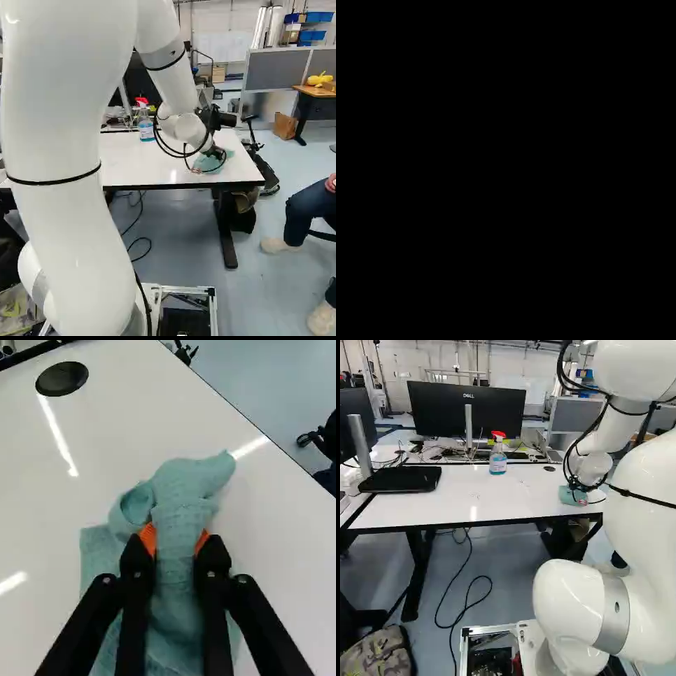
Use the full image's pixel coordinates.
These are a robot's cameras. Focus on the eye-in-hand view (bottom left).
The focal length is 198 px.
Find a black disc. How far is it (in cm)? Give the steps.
Pixel: (62, 377)
Edges: (37, 391), (85, 367)
Apparent span = √((85 - 37)² + (391 - 367)²) = 54 px
True span ≈ 8.9 cm
Depth = focal length × true span / apparent span = 198 × 8.9 / 54 = 32.6 cm
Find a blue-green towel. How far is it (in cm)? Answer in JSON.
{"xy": [186, 492], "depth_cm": 15.5}
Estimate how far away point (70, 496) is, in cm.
23.6
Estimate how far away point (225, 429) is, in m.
0.270
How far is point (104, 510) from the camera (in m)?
0.226
